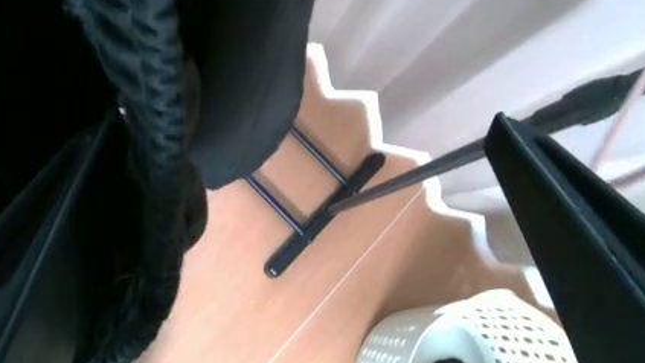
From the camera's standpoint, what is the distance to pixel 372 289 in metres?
1.212

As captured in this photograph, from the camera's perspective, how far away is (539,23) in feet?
2.358

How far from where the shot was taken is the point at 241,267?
3.746 ft

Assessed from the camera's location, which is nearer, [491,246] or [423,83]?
[423,83]

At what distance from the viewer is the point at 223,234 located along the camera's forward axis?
114.1 centimetres

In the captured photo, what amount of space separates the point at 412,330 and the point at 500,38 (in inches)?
21.24

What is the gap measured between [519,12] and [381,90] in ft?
1.662

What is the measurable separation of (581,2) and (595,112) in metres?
0.280

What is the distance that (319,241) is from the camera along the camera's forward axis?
1.195 m

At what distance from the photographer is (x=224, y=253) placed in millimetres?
1137

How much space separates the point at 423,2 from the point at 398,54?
7.71 inches

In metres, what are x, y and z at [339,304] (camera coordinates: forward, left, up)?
(1.187, -0.037, -0.284)

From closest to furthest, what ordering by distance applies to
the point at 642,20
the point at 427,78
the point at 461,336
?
the point at 642,20
the point at 427,78
the point at 461,336

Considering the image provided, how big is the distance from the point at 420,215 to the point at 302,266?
1.052 ft

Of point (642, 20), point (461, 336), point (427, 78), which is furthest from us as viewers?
point (461, 336)

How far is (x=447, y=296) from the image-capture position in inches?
49.50

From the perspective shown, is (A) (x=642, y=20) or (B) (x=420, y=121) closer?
(A) (x=642, y=20)

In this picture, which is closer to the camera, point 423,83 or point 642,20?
point 642,20

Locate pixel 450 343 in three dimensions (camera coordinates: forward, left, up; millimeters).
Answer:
(1216, -296, -377)

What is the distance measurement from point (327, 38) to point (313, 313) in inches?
25.69

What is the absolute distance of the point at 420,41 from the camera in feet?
3.278

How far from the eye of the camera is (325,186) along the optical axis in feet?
3.981

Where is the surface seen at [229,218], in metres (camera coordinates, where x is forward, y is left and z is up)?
(1.149, 0.216, -0.085)
